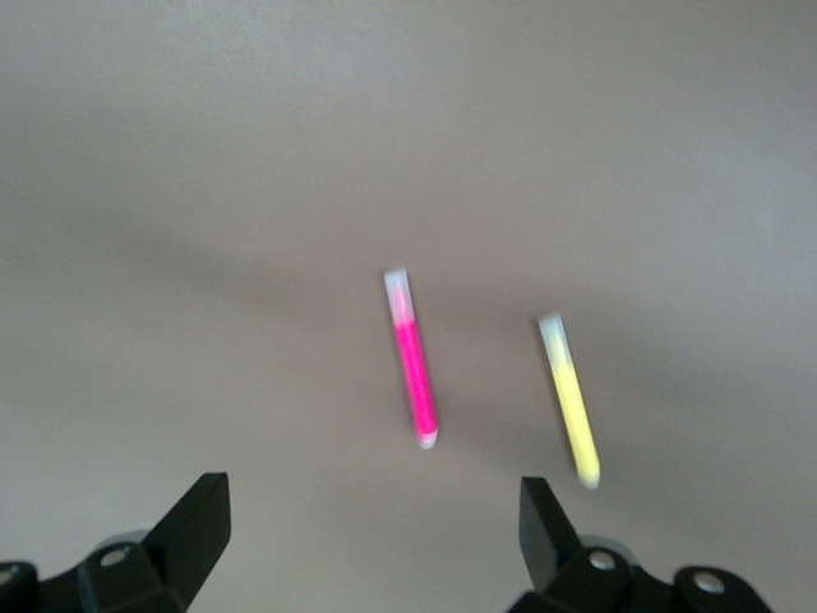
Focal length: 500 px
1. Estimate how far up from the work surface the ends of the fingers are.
19.3 centimeters
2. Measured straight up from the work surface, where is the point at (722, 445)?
0.0 centimeters
